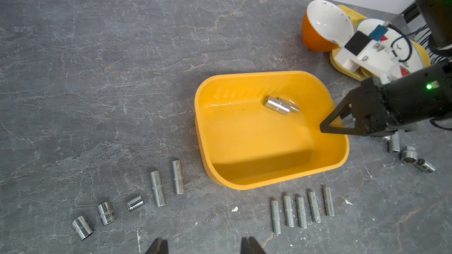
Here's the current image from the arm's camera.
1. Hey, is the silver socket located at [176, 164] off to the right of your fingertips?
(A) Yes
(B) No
(B) No
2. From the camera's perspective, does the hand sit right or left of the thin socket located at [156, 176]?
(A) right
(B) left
(A) right
